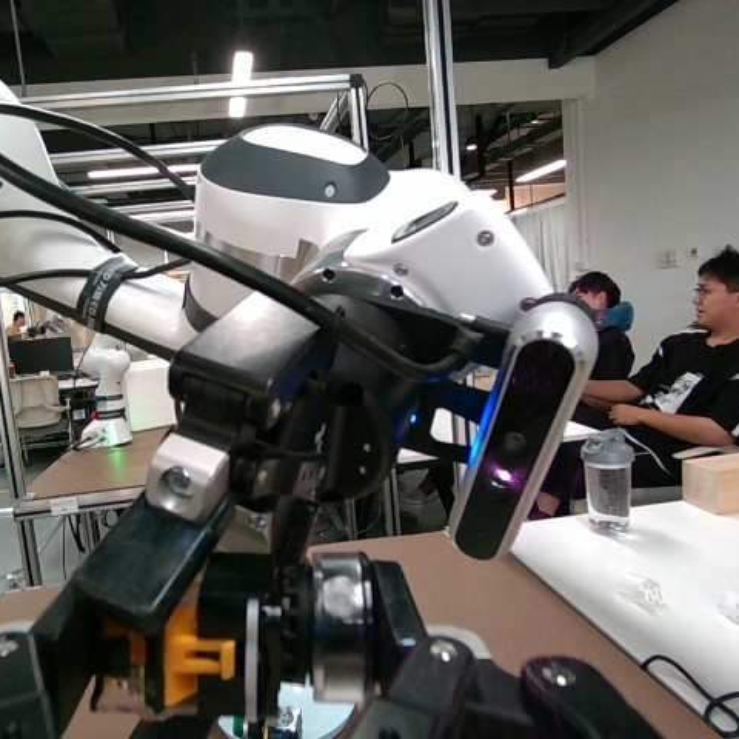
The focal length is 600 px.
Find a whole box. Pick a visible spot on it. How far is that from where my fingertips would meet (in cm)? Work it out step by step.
Where the fingertips would meet: at (244, 588), depth: about 16.4 cm
Whole box: at (727, 484), depth: about 121.2 cm
Ahead = object depth - fingertip depth = 121.2 - 16.4 = 104.8 cm
Right of the fingertips: about 92.2 cm
Down from the fingertips: about 17.1 cm
Straight-line distance = sqrt(ahead^2 + right^2 + down^2) = sqrt(104.8^2 + 92.2^2 + 17.1^2) = 140.6 cm
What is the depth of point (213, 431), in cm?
16.0
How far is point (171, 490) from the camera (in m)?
0.152
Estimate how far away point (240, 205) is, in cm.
31.7
